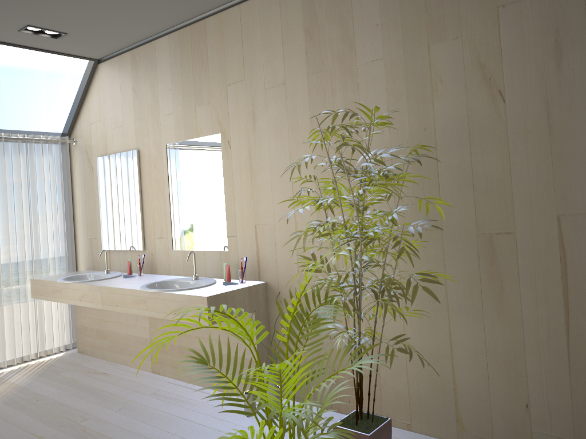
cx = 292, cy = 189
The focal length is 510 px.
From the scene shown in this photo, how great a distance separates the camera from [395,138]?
281cm

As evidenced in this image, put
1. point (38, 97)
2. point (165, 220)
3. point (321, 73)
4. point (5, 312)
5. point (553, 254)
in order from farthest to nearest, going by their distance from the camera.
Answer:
point (38, 97)
point (5, 312)
point (165, 220)
point (321, 73)
point (553, 254)

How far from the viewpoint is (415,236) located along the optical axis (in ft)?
9.03

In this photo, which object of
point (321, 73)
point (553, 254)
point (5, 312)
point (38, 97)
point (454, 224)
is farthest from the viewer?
point (38, 97)

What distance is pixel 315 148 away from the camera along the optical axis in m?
3.16

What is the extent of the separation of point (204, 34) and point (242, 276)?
182 centimetres

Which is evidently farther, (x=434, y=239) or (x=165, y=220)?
(x=165, y=220)

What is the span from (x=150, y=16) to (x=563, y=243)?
3114 millimetres

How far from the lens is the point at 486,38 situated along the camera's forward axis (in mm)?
2485

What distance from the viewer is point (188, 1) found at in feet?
11.6

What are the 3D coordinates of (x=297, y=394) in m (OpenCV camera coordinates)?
(0.03, 1.34, 3.31)

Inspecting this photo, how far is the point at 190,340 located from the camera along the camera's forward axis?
378cm

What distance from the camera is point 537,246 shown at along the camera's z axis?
7.75 feet

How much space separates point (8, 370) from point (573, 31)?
490 centimetres

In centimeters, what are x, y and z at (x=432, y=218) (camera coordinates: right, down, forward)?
(74, 15, 268)

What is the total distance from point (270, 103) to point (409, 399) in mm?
2003

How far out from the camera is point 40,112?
14008 millimetres

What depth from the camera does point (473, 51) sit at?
99.5 inches

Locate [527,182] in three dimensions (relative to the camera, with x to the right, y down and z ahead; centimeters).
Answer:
(110, -3, 238)

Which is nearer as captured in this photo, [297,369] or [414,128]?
[297,369]

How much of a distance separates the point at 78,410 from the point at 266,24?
2.90m

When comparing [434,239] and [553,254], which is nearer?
[553,254]

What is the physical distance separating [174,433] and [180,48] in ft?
8.99
